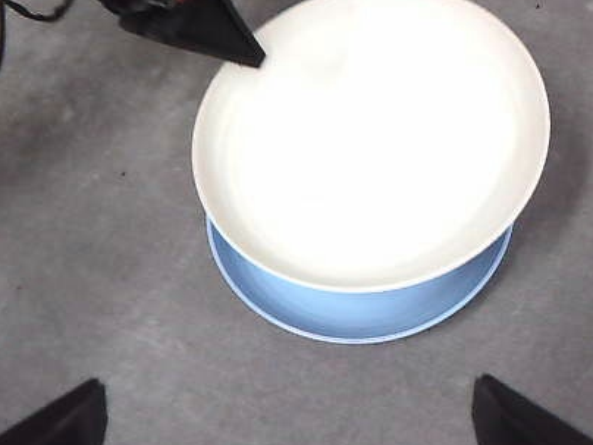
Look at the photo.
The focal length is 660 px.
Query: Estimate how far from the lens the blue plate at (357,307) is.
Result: 41.4 cm.
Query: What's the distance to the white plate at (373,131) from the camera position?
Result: 42.2 cm.
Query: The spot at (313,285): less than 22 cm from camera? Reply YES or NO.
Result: NO.
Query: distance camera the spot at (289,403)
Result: 39.9 cm.
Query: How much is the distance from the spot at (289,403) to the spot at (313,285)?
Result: 8.0 cm.
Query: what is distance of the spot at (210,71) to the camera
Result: 52.9 cm.
